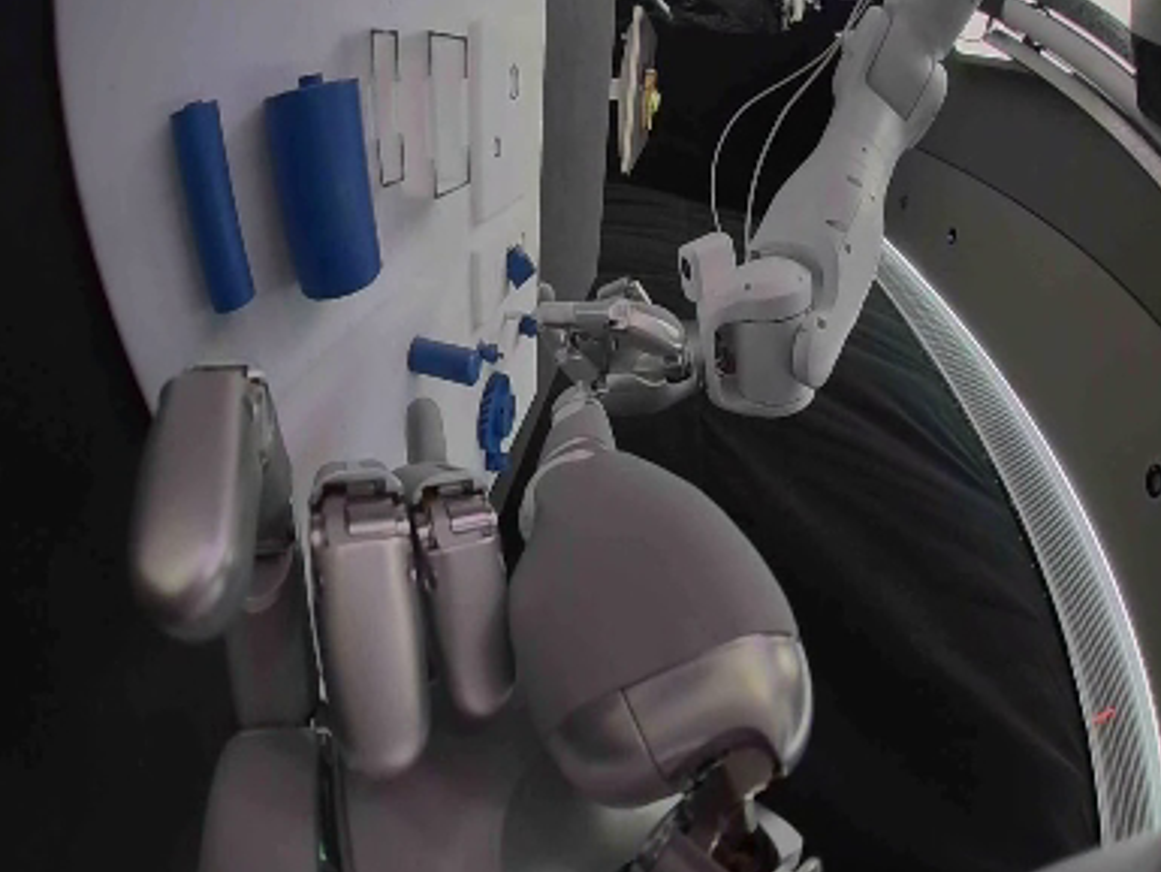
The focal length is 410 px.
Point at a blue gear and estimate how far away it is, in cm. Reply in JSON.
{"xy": [496, 408], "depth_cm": 35.4}
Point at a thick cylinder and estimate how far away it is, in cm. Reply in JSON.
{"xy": [315, 134], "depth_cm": 10.1}
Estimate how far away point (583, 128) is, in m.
0.526
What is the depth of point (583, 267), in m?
0.696
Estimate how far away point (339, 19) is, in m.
0.118
